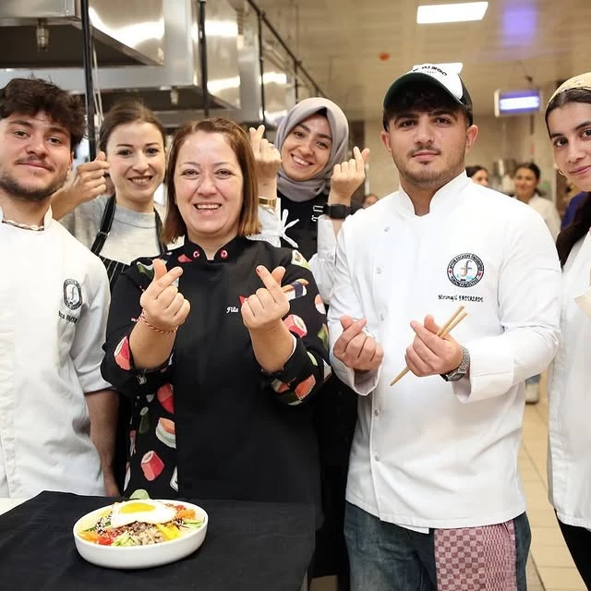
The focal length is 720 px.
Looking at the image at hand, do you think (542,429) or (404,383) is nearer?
(404,383)

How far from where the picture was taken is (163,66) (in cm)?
344

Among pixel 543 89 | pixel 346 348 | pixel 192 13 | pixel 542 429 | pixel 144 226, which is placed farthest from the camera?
pixel 543 89

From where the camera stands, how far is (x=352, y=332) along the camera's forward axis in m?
1.52

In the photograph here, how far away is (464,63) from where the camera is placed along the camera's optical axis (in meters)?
9.33

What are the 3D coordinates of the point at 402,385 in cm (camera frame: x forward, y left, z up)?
(161, -24, -20)

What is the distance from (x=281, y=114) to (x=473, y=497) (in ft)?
15.6

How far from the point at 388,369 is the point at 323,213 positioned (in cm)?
87

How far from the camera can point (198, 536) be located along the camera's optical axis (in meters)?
1.09

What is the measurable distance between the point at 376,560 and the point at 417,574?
99 millimetres

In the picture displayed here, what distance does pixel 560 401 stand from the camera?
1693 mm

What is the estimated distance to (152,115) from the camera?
2.56 metres

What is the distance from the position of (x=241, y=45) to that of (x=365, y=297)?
13.0ft

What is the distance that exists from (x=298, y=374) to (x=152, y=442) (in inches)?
14.4

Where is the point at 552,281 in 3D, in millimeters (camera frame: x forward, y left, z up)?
(1546, -549, 31)

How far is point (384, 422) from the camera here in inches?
63.9

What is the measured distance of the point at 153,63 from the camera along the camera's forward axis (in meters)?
3.03

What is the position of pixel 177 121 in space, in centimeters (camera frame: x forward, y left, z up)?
(459, 75, 110)

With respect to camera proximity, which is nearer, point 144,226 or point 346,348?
point 346,348

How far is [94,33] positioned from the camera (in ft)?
8.07

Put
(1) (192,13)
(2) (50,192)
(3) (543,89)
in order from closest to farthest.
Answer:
(2) (50,192)
(1) (192,13)
(3) (543,89)

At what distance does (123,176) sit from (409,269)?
3.99ft

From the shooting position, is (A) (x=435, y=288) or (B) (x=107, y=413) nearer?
(A) (x=435, y=288)
